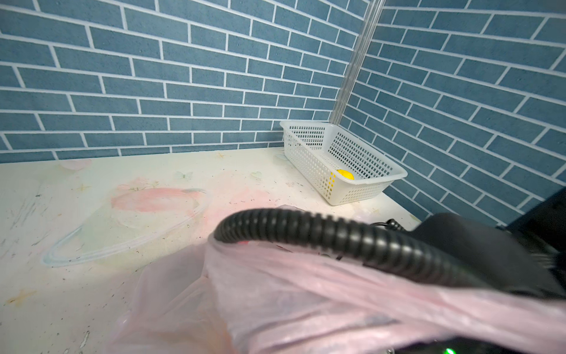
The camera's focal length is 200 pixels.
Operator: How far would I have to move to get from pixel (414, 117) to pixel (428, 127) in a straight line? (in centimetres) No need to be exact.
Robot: 5 cm
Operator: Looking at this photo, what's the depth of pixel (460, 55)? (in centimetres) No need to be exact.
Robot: 52 cm
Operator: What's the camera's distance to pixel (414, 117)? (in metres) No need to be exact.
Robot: 0.63 m
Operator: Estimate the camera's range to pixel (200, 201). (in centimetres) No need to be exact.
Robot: 45 cm
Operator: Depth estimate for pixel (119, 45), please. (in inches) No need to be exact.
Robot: 17 in
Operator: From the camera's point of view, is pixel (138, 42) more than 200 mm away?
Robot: yes
